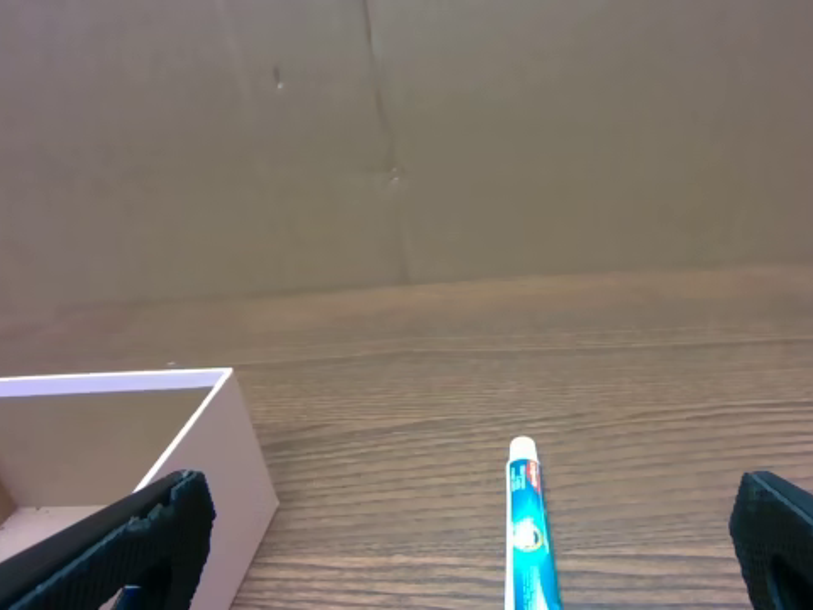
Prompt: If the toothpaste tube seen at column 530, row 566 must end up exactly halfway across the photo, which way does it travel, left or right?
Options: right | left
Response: left

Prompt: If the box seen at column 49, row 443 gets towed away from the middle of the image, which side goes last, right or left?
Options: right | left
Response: right

